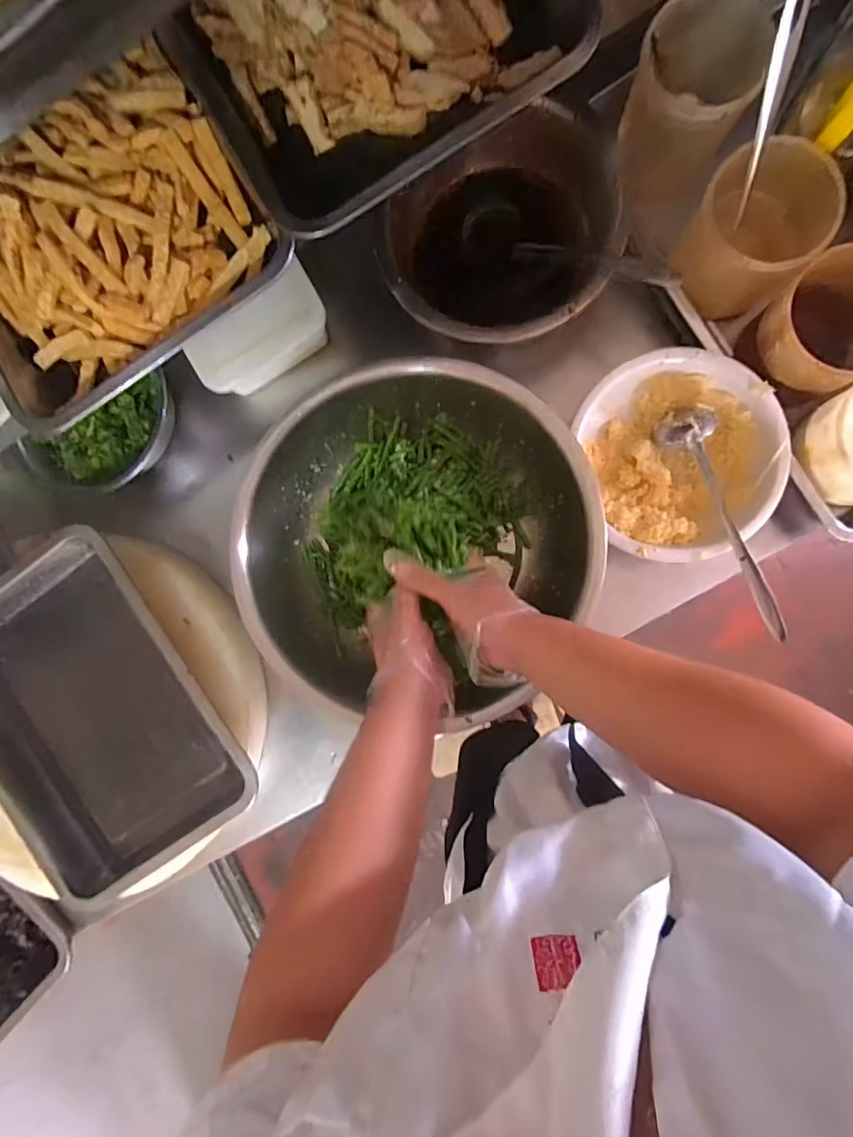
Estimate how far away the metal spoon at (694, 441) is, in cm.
55.7
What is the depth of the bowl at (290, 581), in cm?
59.4
